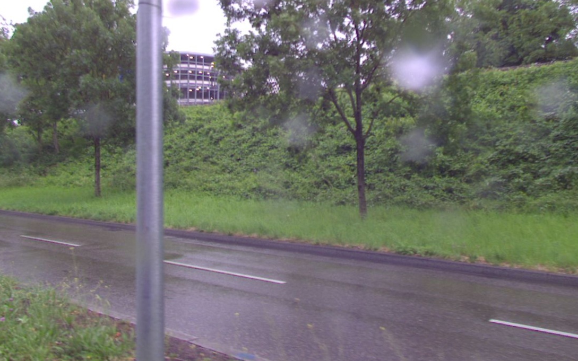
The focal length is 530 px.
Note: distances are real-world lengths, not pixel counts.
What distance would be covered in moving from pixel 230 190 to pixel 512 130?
11.4 metres

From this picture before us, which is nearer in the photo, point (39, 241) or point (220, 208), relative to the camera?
point (39, 241)

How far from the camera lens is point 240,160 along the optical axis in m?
27.7

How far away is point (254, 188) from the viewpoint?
71.7ft

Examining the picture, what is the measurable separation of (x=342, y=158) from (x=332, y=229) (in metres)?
11.4

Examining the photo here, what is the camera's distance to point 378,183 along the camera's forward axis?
20.0 meters

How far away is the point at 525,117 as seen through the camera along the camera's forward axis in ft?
65.8

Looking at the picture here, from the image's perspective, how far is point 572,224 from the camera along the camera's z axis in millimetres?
13312

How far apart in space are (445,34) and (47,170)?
117ft

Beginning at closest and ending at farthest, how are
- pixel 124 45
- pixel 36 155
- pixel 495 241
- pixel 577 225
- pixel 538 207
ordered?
pixel 495 241, pixel 577 225, pixel 538 207, pixel 124 45, pixel 36 155

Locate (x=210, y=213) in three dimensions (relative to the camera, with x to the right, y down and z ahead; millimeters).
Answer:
(-2515, 1040, 17038)

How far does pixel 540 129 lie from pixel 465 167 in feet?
10.1

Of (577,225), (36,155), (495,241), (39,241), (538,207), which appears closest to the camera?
(495,241)

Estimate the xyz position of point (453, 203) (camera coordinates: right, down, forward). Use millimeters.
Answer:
(5067, 697, 16508)

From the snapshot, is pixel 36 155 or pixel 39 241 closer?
pixel 39 241

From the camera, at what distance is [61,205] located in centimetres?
2192

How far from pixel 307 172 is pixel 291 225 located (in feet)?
32.2

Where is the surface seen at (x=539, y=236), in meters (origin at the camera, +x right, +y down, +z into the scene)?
(5.24, 1.14, 11.28)

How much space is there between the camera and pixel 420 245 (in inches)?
412

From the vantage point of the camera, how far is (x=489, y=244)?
10362mm

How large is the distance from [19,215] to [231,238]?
38.6 ft

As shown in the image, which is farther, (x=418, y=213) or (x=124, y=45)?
(x=124, y=45)

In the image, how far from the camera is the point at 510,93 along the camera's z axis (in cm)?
2130
